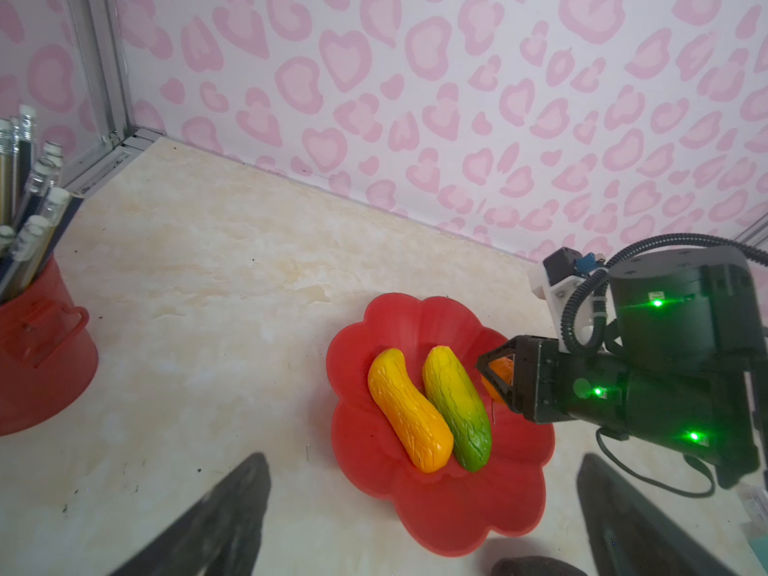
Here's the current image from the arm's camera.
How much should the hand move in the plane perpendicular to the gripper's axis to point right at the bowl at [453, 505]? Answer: 1.2 inches right, 8.2 inches down
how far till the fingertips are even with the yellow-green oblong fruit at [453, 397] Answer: approx. 7.5 inches
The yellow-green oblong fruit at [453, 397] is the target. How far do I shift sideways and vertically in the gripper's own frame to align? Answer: 1.4 inches right, 6.2 inches down
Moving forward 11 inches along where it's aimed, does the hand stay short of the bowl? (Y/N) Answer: N
